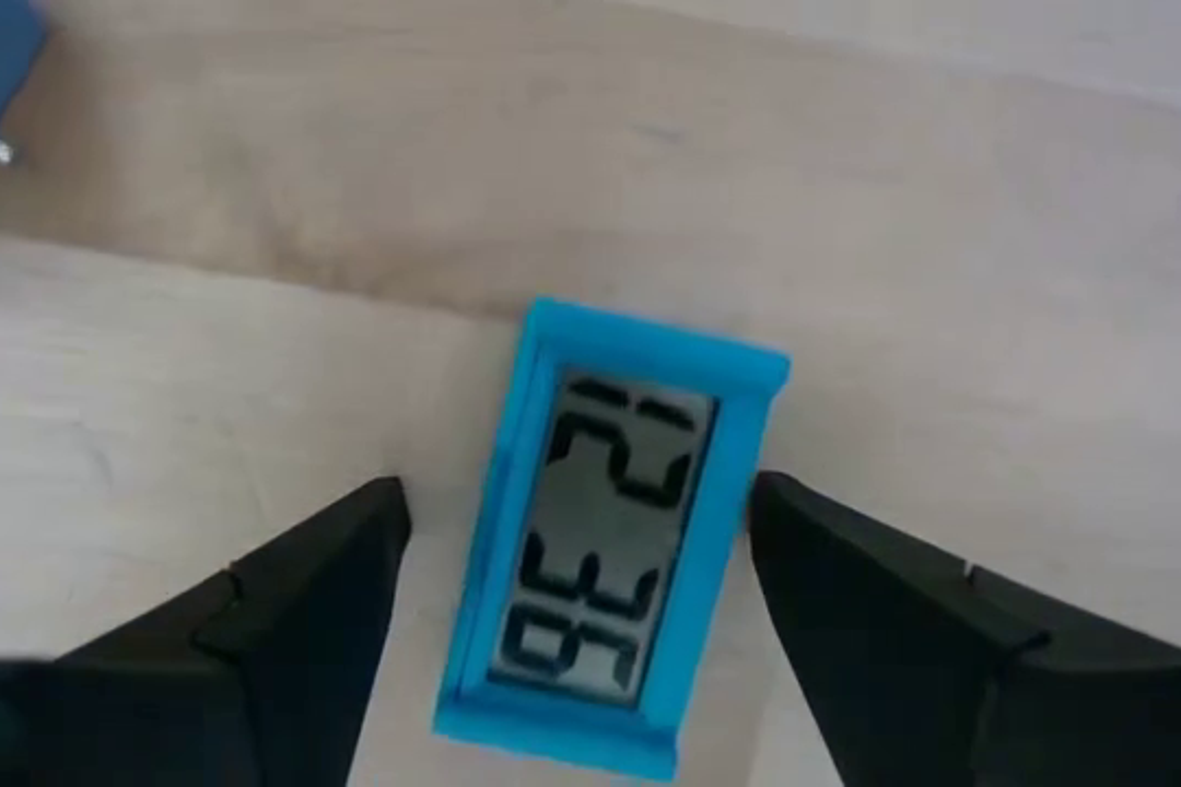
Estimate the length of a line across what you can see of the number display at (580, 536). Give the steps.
Physical span ≈ 3.3 cm
Edges: (480, 513), (724, 570)
Span in the image = √((724 − 480)² + (570 − 513)²) = 251 px
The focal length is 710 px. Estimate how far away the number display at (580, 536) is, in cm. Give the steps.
Distance from the camera = focal length × physical span ÷ span in the image = 710 × 3.3 ÷ 251 = 9.3 cm
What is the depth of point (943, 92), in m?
0.098
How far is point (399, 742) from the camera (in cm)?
11.2
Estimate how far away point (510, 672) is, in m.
0.097
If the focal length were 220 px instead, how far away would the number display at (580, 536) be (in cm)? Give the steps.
Distance from the camera = focal length × physical span ÷ span in the image = 220 × 3.3 ÷ 251 = 2.9 cm
